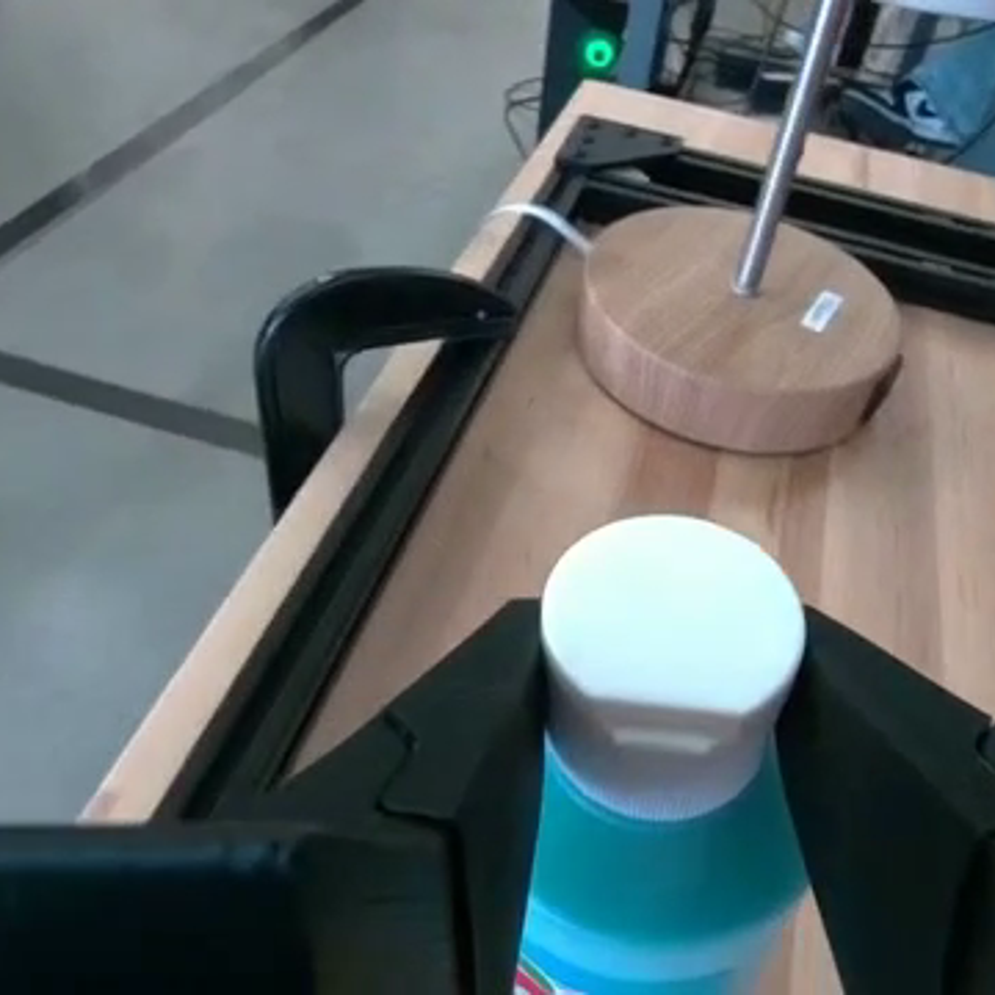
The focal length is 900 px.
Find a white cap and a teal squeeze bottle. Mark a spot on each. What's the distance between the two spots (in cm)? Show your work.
White cap: at (673, 612), depth ≈ 9.4 cm
Teal squeeze bottle: at (667, 888), depth ≈ 10.0 cm
Offset in the image plane ≈ 3.2 cm
Depth offset = 10.0 − 9.4 = 0.6 cm
Straight-line distance = √(offset in the image plane² + depth offset²) = √(3.2² + 0.6²) = 3.3 cm
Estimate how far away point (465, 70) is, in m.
2.73
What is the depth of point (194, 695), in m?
0.24
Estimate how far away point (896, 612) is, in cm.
31.2
